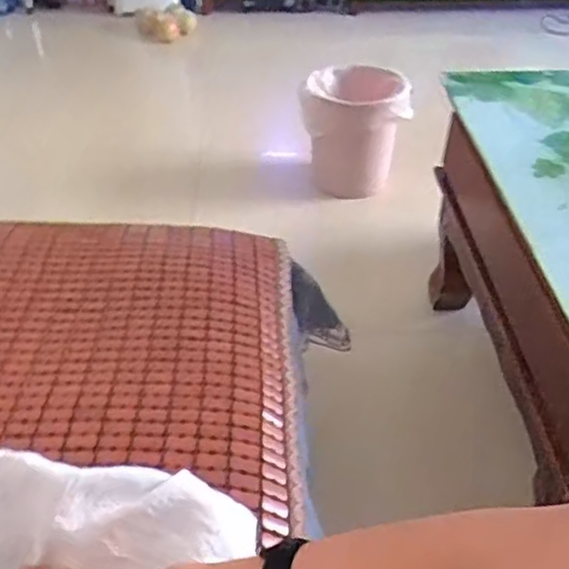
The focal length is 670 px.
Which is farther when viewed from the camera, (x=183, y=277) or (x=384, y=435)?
(x=384, y=435)

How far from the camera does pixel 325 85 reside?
1.735m

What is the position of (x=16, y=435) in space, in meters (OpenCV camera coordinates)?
(-0.252, 0.142, 0.622)

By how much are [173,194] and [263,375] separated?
1256 mm

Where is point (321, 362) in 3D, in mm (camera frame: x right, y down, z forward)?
(63, 134, 1151)

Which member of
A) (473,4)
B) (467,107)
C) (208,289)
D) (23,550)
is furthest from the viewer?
(473,4)

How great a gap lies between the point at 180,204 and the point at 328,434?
3.241 ft

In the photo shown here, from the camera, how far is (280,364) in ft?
2.505

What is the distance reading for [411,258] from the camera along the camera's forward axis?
5.482 ft

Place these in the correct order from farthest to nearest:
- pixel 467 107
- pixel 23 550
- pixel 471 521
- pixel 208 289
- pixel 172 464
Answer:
1. pixel 467 107
2. pixel 208 289
3. pixel 172 464
4. pixel 23 550
5. pixel 471 521

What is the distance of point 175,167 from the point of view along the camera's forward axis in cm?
182.8

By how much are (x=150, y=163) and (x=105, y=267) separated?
1.040m

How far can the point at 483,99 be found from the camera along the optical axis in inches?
44.87

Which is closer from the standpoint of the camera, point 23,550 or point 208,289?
point 23,550

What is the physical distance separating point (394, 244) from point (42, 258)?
991mm

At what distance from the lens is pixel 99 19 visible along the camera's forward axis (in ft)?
8.891

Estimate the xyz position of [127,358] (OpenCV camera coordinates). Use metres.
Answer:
(-0.169, 0.080, 0.715)

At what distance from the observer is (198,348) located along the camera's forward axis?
732 mm

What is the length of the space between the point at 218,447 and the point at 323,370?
543mm

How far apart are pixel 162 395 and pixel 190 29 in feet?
7.263

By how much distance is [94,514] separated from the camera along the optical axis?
48.8 cm

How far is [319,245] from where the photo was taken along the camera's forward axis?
5.799ft

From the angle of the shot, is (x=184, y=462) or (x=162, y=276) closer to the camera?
(x=184, y=462)
